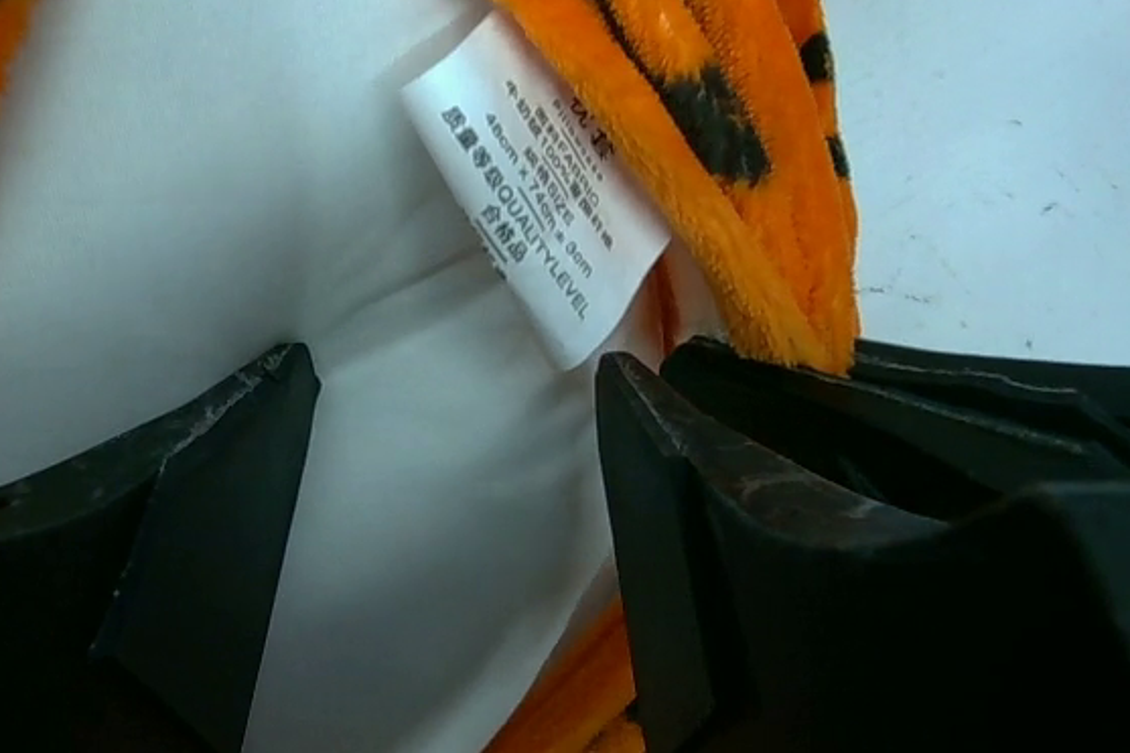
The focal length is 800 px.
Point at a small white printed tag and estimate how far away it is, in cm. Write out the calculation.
Pixel: (534, 179)
Endpoints: (450, 54), (623, 314)
Apparent span = √((623 − 450)² + (314 − 54)²) = 312 px
Real span ≈ 5.0 cm
Distance from the camera = focal length × real span ÷ apparent span = 800 × 5.0 ÷ 312 = 12.8 cm
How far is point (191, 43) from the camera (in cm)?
11.3
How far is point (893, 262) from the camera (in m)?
0.31
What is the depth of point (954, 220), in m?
0.31
